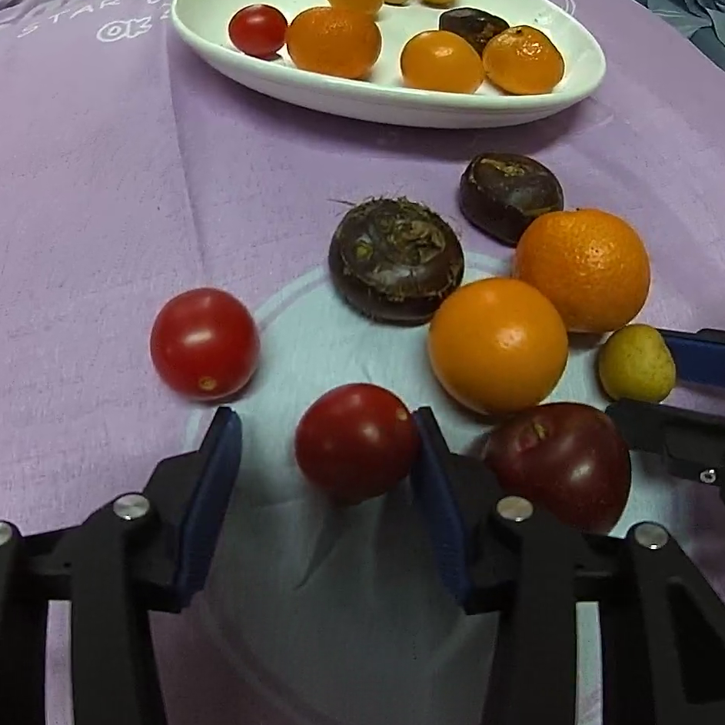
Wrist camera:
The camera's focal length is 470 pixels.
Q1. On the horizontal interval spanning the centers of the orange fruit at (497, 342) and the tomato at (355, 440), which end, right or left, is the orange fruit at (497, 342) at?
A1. right

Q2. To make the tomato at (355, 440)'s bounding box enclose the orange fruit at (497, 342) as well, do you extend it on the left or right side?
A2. right

